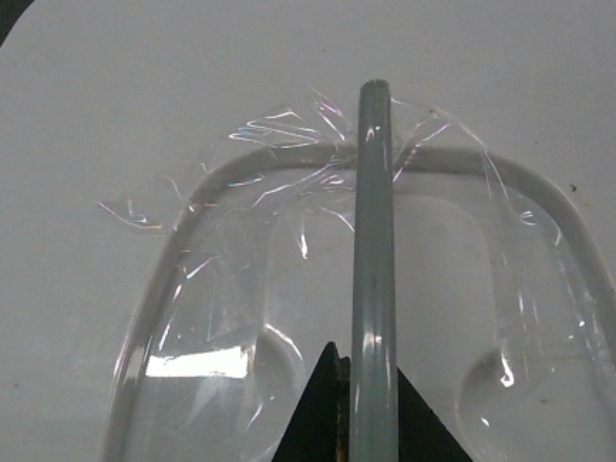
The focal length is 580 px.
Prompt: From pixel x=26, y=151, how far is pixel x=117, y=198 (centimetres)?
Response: 3.3 centimeters

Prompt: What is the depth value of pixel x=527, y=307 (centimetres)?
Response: 13.3 centimeters

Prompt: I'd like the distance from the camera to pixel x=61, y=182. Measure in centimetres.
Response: 14.1 centimeters

